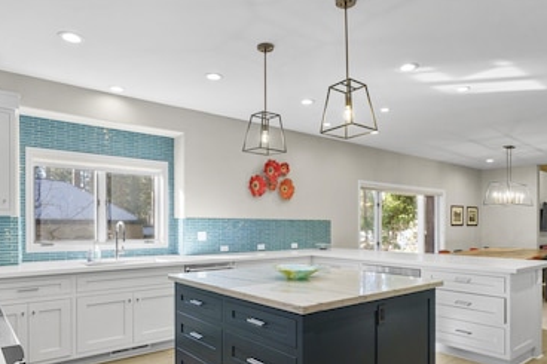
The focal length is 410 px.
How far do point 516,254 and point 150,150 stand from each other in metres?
5.77

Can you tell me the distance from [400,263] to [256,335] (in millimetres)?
2339

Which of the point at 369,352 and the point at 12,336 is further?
the point at 369,352

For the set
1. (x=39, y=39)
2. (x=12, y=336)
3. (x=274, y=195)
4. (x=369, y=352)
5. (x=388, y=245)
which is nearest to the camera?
(x=12, y=336)

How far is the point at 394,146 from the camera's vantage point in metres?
6.99

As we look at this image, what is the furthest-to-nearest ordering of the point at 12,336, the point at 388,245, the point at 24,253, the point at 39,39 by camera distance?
the point at 388,245, the point at 24,253, the point at 39,39, the point at 12,336

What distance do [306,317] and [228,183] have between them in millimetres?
3357

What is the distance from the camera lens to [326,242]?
6.14 m

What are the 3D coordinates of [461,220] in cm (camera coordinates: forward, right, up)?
(902, 414, -89)

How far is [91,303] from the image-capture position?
3.47 metres

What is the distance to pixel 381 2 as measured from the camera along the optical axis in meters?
2.66

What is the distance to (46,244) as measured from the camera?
4.02 meters

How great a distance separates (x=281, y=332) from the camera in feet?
6.51

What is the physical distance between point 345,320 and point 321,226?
4084mm

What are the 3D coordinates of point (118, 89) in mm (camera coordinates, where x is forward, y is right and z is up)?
(4185, -1516, 872)

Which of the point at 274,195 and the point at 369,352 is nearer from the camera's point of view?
the point at 369,352

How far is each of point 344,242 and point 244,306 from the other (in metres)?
4.34

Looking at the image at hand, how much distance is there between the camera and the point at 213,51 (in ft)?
11.0

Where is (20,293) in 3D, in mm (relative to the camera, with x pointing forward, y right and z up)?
(3148, -1984, -882)

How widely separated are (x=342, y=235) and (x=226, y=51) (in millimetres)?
3817

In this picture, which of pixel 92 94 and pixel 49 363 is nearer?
pixel 49 363

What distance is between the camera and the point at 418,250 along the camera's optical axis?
818 centimetres

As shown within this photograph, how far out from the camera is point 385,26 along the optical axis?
9.69 feet
